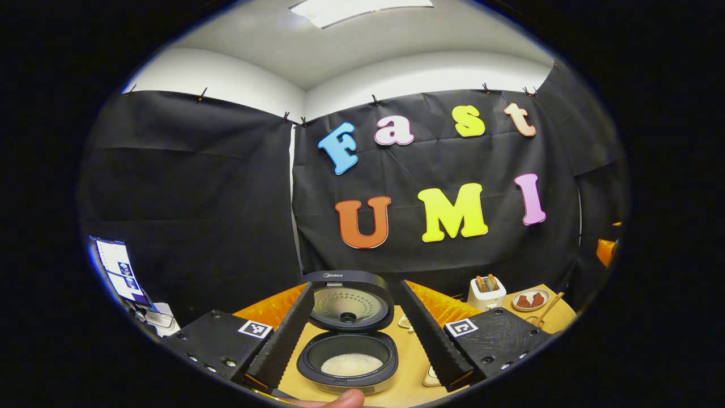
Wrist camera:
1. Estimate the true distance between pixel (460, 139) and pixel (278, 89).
1.726 m.
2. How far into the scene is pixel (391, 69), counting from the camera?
1.213 m.
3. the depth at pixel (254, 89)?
1.077 m.
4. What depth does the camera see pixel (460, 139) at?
0.782 m.
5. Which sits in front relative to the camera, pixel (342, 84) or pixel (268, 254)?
Pixel (268, 254).
